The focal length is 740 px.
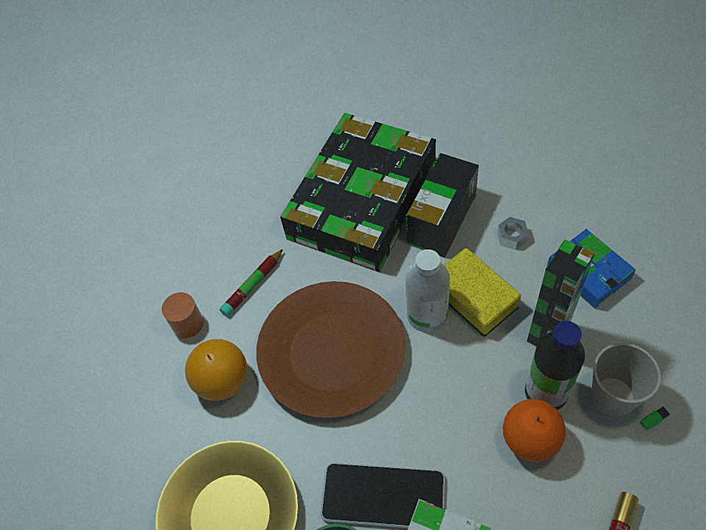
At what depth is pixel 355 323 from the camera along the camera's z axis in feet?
3.330

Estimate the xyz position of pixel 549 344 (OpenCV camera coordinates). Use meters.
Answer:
(0.219, 0.088, 0.827)

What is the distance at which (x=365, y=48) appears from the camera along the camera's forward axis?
1.305 m

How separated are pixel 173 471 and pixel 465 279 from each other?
1.481 ft

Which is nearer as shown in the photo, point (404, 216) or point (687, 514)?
point (687, 514)

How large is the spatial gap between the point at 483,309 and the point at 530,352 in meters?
0.084

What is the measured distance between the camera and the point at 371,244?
39.96 inches

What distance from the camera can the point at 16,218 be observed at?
3.830ft

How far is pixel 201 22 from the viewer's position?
1.379 m

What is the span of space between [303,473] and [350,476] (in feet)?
0.197

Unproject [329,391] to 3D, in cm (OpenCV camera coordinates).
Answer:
(-3.1, 16.5, 96.4)

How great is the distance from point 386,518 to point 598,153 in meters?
0.637

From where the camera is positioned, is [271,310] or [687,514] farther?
[271,310]

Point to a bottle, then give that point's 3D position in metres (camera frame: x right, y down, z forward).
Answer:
[556,365], at (0.227, 0.112, 0.829)

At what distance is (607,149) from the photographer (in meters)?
1.144

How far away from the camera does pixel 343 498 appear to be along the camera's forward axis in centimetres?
88.7

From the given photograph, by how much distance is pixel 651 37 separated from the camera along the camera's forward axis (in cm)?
126.2

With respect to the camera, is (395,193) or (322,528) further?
(395,193)
